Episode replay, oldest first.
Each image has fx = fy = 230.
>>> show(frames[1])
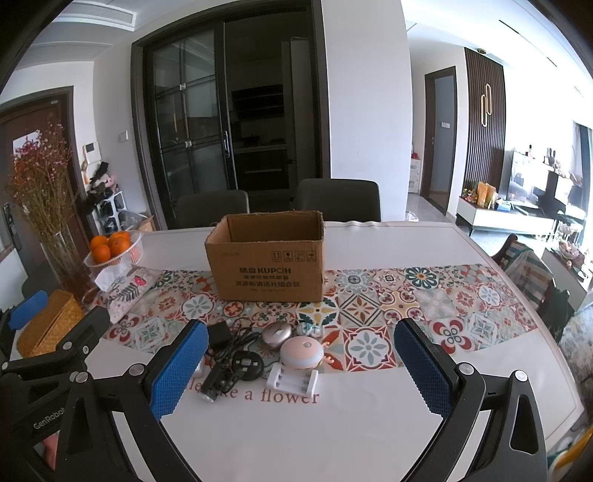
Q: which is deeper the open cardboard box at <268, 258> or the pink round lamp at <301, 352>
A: the open cardboard box
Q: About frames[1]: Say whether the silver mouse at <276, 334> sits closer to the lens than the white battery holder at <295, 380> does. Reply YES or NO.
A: NO
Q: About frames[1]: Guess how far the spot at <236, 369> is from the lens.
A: 325 mm
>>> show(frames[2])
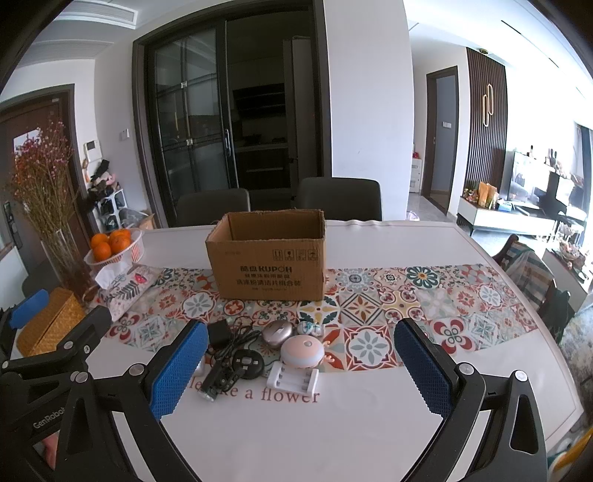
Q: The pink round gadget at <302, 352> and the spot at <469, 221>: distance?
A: 2638 mm
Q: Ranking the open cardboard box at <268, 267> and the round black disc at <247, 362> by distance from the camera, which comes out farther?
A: the open cardboard box
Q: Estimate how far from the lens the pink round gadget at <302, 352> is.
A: 337 mm
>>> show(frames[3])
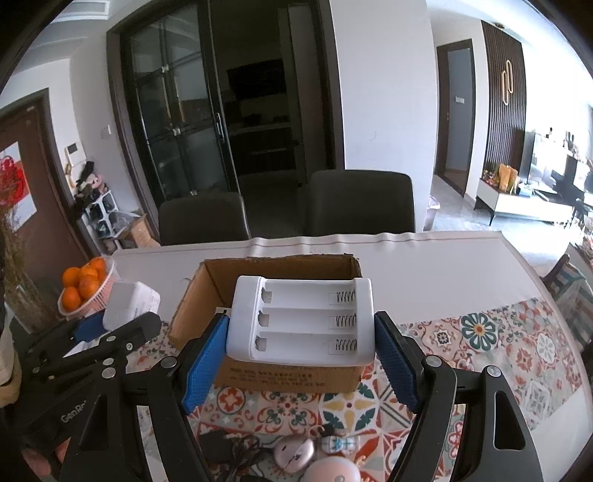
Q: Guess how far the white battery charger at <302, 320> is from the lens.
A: 114 mm
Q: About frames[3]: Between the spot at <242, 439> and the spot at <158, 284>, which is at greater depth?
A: the spot at <158, 284>
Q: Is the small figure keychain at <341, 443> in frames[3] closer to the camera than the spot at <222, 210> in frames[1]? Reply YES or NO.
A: YES
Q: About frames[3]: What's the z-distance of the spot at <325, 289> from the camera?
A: 120 mm
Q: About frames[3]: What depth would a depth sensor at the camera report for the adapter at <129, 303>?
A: 126 mm
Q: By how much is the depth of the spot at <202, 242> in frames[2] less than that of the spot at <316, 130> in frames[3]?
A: 601 mm
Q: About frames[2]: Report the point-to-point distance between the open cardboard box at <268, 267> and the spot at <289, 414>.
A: 265 mm
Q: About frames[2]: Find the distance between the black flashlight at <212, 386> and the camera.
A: 291 mm
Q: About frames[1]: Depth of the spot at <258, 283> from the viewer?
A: 453 mm
